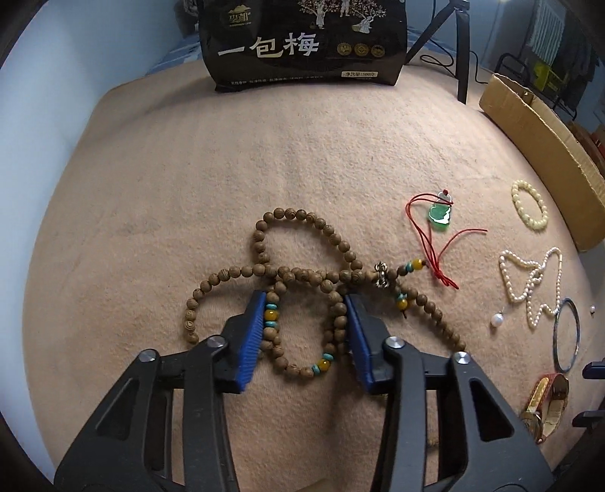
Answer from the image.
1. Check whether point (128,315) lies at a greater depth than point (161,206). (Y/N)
N
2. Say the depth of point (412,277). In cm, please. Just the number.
12.1
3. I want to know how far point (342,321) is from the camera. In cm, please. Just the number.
10.5
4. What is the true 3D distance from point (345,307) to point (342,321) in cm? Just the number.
0.7
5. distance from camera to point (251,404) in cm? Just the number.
9.3
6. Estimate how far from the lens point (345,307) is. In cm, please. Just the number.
10.7
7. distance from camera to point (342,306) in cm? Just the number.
10.7
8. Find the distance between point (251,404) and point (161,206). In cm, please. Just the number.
14.3
